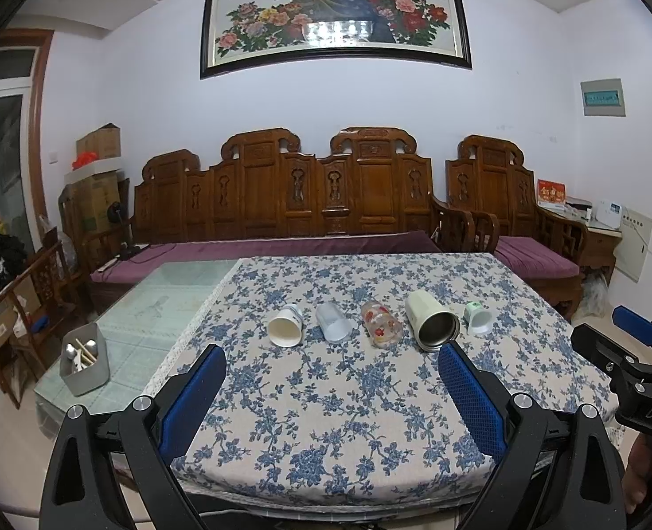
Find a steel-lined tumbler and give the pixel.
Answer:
[431,326]

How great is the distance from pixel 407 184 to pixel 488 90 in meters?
0.937

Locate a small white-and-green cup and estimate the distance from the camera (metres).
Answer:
[478, 317], 0.518 metres

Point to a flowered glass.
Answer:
(381, 324)

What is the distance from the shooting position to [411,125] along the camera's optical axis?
1473mm

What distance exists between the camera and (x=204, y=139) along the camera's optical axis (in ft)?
5.183

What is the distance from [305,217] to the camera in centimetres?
162.3

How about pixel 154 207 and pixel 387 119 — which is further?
pixel 154 207

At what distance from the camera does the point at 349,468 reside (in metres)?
0.289

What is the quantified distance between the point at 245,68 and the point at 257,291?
1525mm

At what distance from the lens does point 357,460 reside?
30.0 cm

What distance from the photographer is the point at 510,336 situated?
49.9 cm

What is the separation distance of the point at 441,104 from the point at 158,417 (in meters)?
1.879

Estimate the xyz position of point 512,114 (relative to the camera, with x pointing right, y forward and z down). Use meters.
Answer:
(1.273, 1.339, -1.047)

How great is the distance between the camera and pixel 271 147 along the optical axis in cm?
155.8

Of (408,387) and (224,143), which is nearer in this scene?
(408,387)

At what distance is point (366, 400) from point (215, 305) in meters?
0.488

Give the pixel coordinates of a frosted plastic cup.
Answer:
(333, 322)

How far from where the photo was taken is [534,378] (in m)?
0.374

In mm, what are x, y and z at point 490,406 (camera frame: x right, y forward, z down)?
(53, 67, 46)

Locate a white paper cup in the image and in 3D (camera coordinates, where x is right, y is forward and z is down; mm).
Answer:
(285, 328), at (-82, 532, 127)

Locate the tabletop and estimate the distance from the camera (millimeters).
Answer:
(333, 411), 386 millimeters

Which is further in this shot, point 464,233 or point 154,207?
point 154,207
